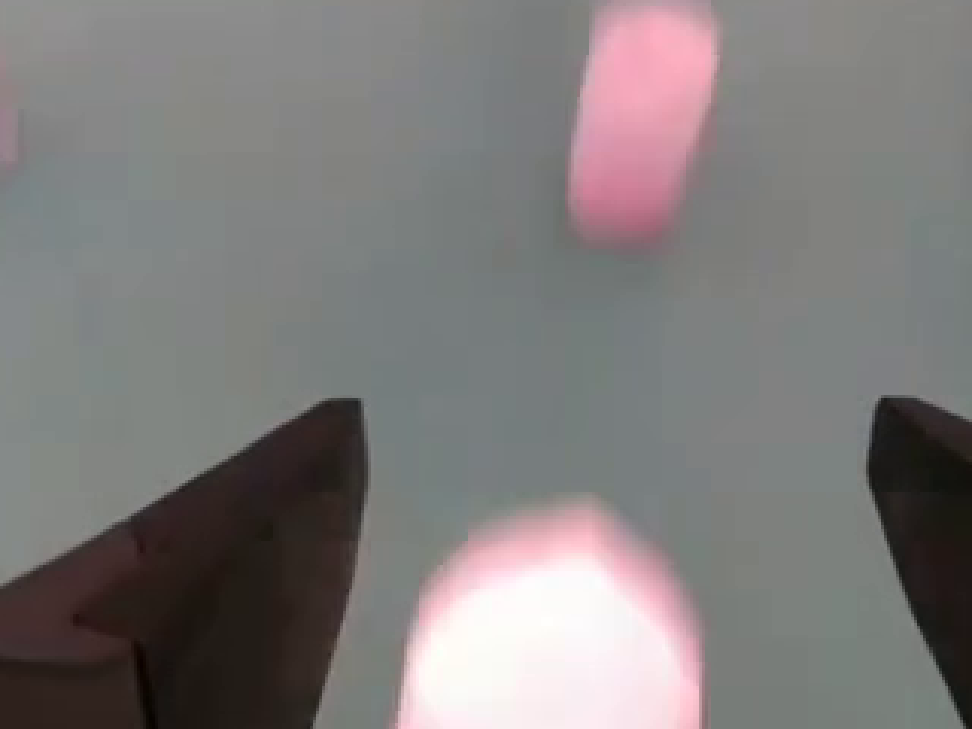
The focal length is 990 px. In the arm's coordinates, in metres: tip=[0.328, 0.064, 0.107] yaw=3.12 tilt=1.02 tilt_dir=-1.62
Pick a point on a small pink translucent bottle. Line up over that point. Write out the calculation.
Small pink translucent bottle: at (554, 697)
Where the gripper would land: (543, 709)
Offset right in the picture: about -0.005 m
Offset up in the picture: about -0.018 m
Picture right, in the arm's axes = (cos(yaw), sin(yaw)) = (cos(3.12), sin(3.12)) = (-1.000, 0.022)
Picture up, in the arm's axes = (-sin(yaw), cos(yaw)) = (-0.022, -1.000)
Move = offset right * picture right + offset up * picture up = -0.005 * (-1.000, 0.022) + (-0.018) * (-0.022, -1.000) = (0.005, 0.018) m
Target = tip + move = (0.328, 0.064) + (0.005, 0.018) = (0.333, 0.082) m
Distance to move = sqrt(0.005^2 + 0.018^2) = 0.019 m
Lined up already (within 0.02 m)? 0.019 < 0.02, so yes
